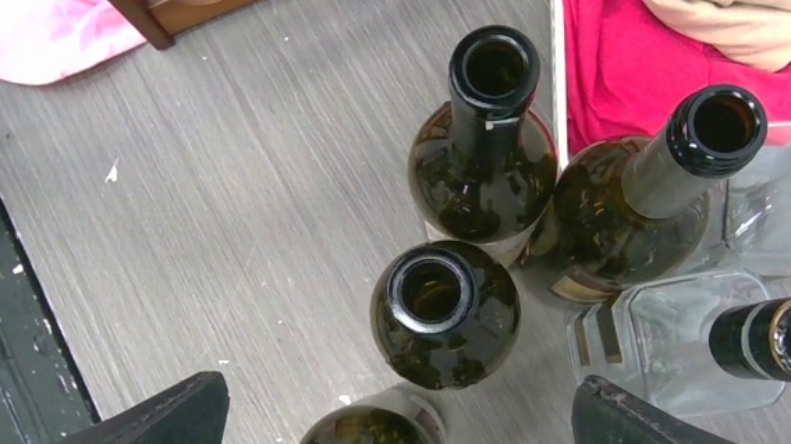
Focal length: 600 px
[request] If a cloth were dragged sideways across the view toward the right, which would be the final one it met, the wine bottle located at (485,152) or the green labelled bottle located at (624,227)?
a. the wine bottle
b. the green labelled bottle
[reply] b. the green labelled bottle
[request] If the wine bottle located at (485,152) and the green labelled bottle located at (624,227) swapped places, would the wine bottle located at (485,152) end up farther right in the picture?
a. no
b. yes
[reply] b. yes
